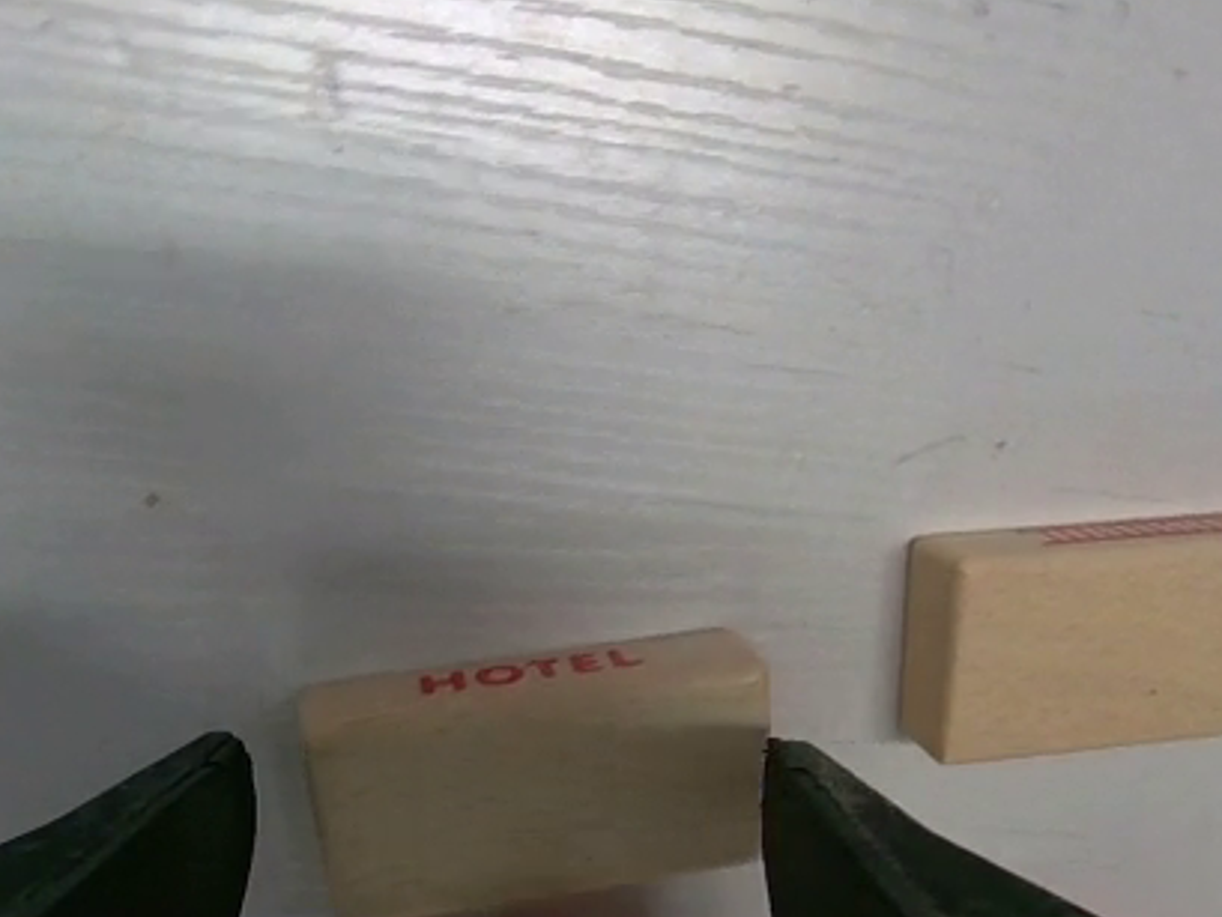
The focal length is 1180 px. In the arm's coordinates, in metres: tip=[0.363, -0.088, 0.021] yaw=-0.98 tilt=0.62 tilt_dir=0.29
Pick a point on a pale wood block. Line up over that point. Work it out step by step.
Pale wood block: pixel (584, 769)
Spot straight below the gripper: (502, 764)
Offset right in the image ~ 0.009 m
Offset up in the image ~ 0.000 m
Image right, in the arm's axes = (cos(yaw), sin(yaw)) = (cos(-0.98), sin(-0.98)) = (0.557, -0.830)
Image up, in the arm's axes = (-sin(yaw), cos(yaw)) = (0.830, 0.557)
Move = offset right * image right + offset up * image up = 0.009 * (0.557, -0.830) + 0.000 * (0.830, 0.557) = (0.005, -0.007) m
Goal = tip + move = (0.363, -0.088) + (0.005, -0.007) = (0.368, -0.095) m
Distance to move = sqrt(0.005**2 + (-0.007)**2) = 0.009 m
Already lined up (within 0.02 m)? 0.009 < 0.02, so yes
